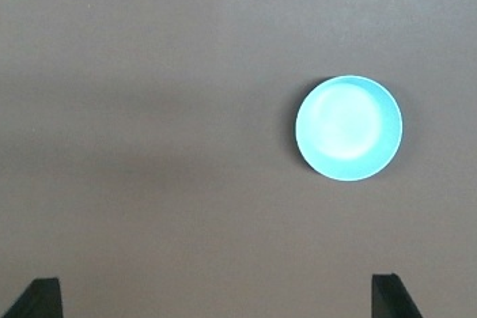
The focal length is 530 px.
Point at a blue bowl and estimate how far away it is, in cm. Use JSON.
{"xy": [349, 118], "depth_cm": 62.4}
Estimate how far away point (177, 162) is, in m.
0.639
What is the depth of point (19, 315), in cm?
12.5
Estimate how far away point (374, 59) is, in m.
0.621
